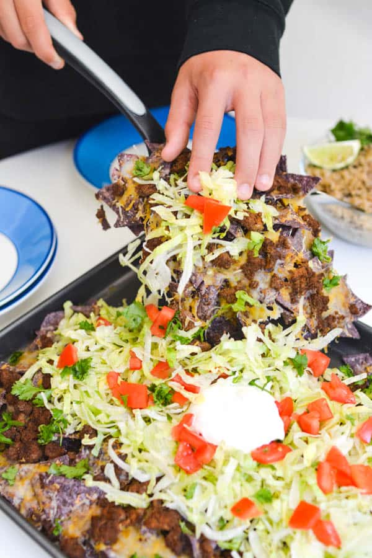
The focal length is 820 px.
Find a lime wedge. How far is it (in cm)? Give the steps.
Location: (333, 154)
Opposite edges: (306, 157), (359, 150)
Size in pixels = sqrt((359 - 306)**2 + (157 - 150)**2) = 53 px
Real size ~ 6.3 cm
Depth = focal length * real size / size in pixels = 820 * 6.3 / 53 = 97.5 cm
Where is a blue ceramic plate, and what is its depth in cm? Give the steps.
Location: (119, 140)
Opposite edges: (74, 156), (234, 119)
Size in pixels = sqrt((234 - 74)**2 + (156 - 119)**2) = 164 px
Real size ~ 20.0 cm
Depth = focal length * real size / size in pixels = 820 * 20.0 / 164 = 100.0 cm
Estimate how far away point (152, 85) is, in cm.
105.0
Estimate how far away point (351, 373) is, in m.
0.732
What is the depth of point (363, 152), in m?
0.998
